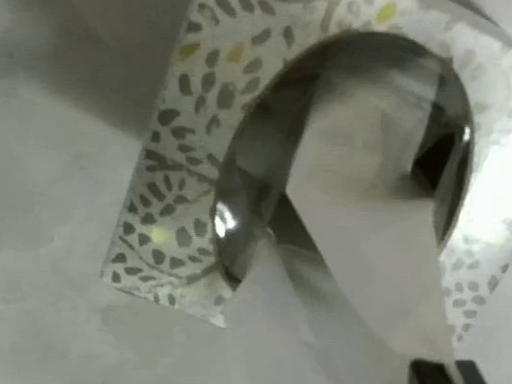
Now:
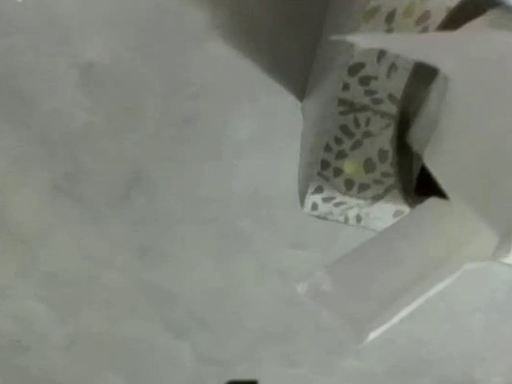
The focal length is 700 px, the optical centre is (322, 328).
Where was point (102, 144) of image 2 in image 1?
[136, 373]
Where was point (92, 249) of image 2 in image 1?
out of view
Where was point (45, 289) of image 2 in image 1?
out of view
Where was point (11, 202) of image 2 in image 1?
out of view
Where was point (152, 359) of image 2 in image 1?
out of view
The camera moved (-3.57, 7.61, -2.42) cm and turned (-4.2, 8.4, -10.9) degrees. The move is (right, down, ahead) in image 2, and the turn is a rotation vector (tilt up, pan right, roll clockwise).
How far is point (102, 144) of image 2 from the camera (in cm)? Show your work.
Match in image 1: (136, 373)
Lens distortion: small
Without the rotation = (136, 373) rotated by (4.2, -8.4, 10.9) degrees = (21, 275)
Parallax in y = 275 − 144 = 131 px
Pixels from centre = 275 − 328 = -53 px
Depth = (focal length × move down − pixels from centre × move ahead) ÷ parallax = (700 × 7.61 − (-53) × (-2.42)) ÷ 131 = (5327 − 128.26) ÷ 131 = 5198.74 ÷ 131 = 39.7 cm
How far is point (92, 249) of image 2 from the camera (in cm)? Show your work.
Match in image 1: out of view, so can't triangulate
Depth by eye ≈ 43.6 cm
